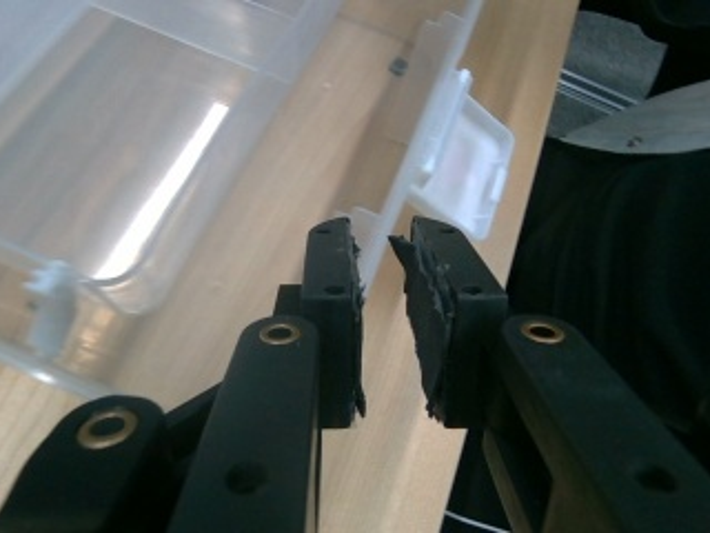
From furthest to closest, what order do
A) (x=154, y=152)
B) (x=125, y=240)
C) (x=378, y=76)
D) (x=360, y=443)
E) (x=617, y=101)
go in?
(x=617, y=101) > (x=378, y=76) > (x=154, y=152) > (x=125, y=240) > (x=360, y=443)

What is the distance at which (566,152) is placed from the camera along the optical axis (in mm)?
431

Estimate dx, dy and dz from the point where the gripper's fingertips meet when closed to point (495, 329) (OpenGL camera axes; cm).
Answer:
(1.6, -0.9, 2.8)

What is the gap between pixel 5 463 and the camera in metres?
0.22

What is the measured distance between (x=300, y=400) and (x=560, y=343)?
4.0 centimetres

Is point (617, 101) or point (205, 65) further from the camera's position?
point (617, 101)

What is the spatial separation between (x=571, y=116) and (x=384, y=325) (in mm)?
1189

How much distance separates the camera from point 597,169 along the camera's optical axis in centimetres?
39.4

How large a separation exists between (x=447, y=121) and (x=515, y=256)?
0.17m

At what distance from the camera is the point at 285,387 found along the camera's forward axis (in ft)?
0.21

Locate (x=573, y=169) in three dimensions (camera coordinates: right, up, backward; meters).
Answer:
(0.186, 0.082, -0.413)

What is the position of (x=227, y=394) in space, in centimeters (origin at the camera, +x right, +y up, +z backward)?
(-1.7, -1.7, -6.3)

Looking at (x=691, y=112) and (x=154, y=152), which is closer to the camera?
(x=154, y=152)

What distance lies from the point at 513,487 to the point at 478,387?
1.8cm

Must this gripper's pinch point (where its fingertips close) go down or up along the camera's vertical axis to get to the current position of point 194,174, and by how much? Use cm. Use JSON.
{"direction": "up", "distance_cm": 5.8}

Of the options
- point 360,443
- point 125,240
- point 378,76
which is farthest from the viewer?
point 378,76

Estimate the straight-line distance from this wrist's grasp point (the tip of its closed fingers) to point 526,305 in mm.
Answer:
242

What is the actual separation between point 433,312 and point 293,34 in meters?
0.32

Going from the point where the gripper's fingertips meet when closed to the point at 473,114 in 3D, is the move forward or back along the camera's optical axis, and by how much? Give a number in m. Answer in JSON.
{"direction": "forward", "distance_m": 0.129}

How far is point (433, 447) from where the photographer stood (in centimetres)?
25.3

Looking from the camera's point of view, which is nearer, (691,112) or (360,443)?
(360,443)

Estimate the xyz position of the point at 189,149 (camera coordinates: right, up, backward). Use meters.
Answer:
(-0.104, 0.073, -0.300)

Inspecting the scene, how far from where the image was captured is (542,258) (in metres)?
0.34

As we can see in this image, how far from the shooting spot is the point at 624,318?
0.27 meters

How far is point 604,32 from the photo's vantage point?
1385 millimetres

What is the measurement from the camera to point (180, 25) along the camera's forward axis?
339mm

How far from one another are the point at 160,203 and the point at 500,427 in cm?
25.3
